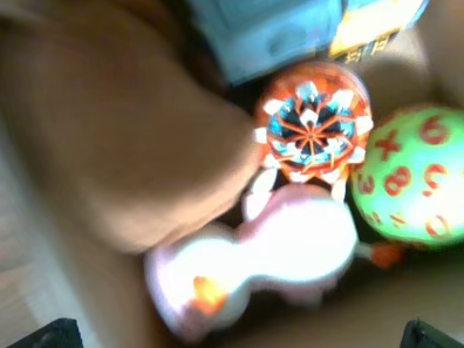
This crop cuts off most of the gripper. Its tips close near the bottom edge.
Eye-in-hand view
Q1. In the gripper's frame, what's the up/down move from the current aim to the green ball at (432,179)? Answer in a sentence.
A1. For the arm to point straight at the green ball at (432,179), its up/down shift in the gripper's own frame is 1.4 cm up.

Q2. Tell me if the green ball at (432,179) is further right than the fingers. Answer yes or no.
A2. Yes

Q3. What does the arm have to do, in the gripper's frame, to bring its fingertips to the brown plush toy at (143,140)? Answer in a sentence.
A3. The three-part move needed to put the fingertips on the brown plush toy at (143,140) is 3.2 cm left, 3.2 cm up and 6.6 cm forward.

Q4. How far ahead, along the approach direction, is the green ball at (432,179) from the gripper fingers? Answer in a sentence.
A4. Ignoring sideways offset, the green ball at (432,179) is ahead of the fingertips along the approach axis by 7.0 cm.

